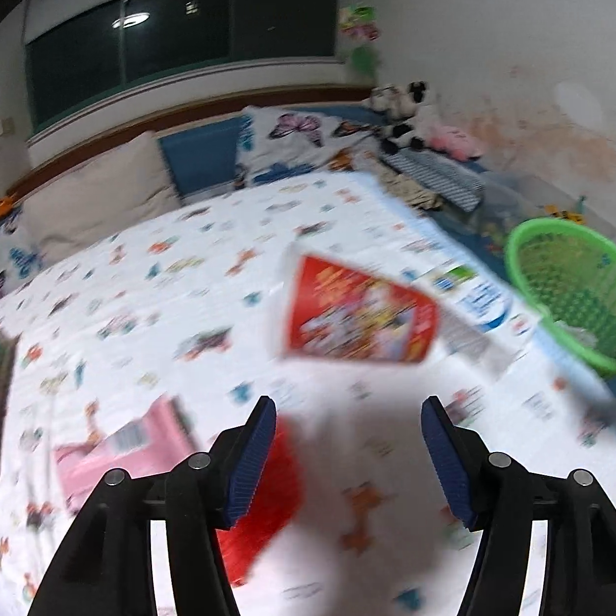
Question: To pick up the red paper cup, how wide is it across?
Answer: 6cm

Question: Longest side of the red paper cup — how long?
Answer: 10cm

Question: Where along the depth axis is the pink packet, counting from the camera?
Answer: 15cm

Question: Of the two, the green basket and the red paper cup, which is closest to the camera?
Answer: the red paper cup

